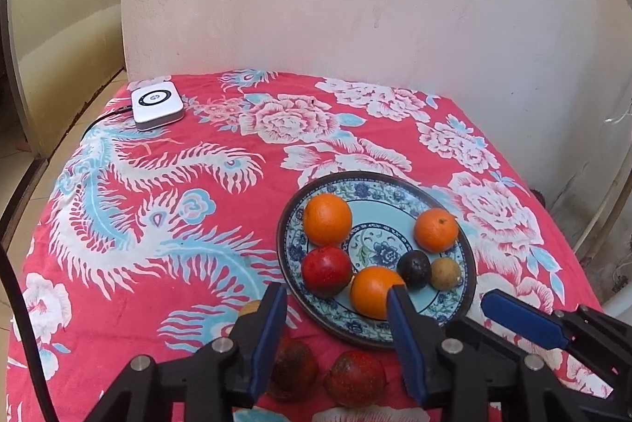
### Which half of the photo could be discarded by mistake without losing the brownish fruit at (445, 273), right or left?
left

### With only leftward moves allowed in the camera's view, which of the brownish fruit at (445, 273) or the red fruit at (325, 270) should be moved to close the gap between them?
the brownish fruit

